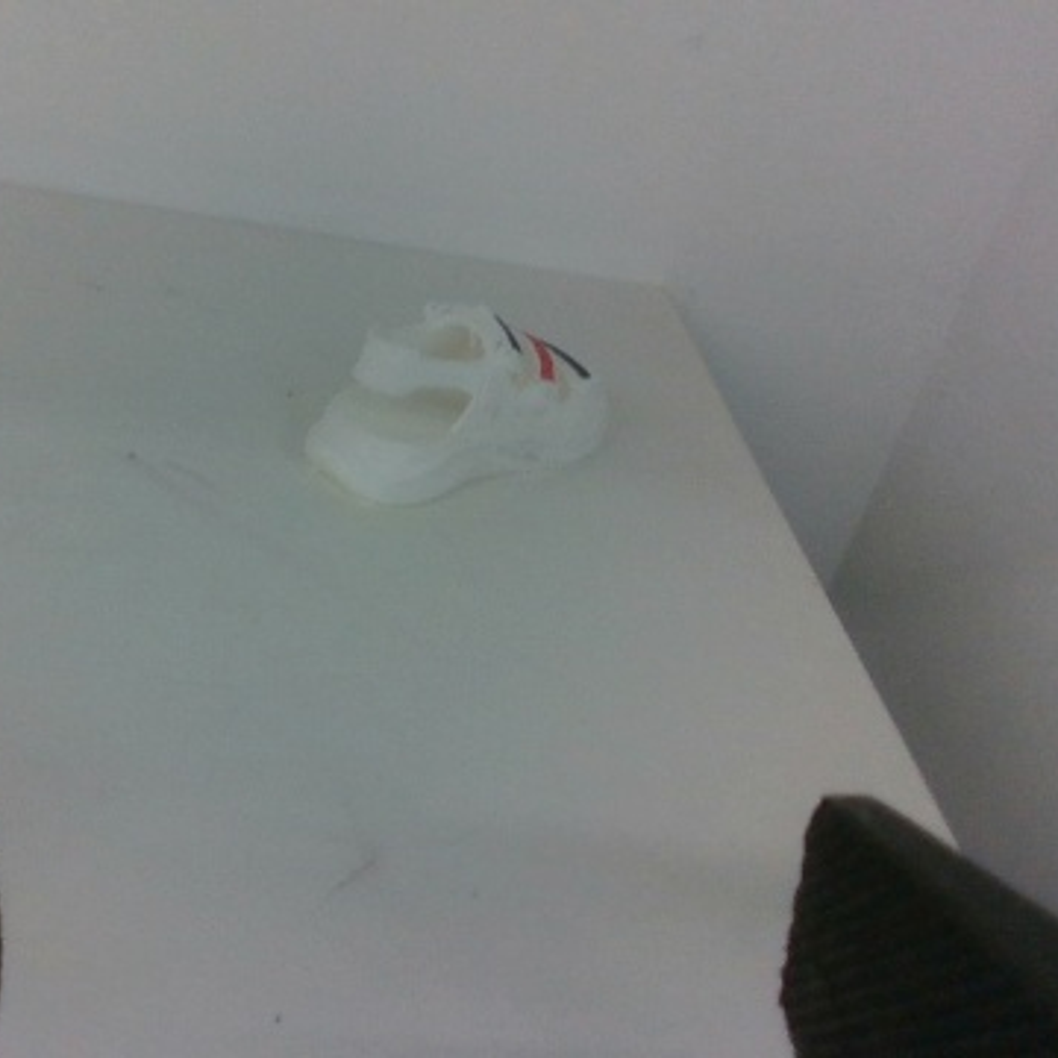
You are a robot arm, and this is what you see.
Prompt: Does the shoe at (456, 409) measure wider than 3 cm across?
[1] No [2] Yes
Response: [2] Yes

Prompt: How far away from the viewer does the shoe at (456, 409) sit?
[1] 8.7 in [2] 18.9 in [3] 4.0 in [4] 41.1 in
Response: [2] 18.9 in

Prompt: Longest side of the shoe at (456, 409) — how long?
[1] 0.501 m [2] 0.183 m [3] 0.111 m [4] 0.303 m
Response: [3] 0.111 m

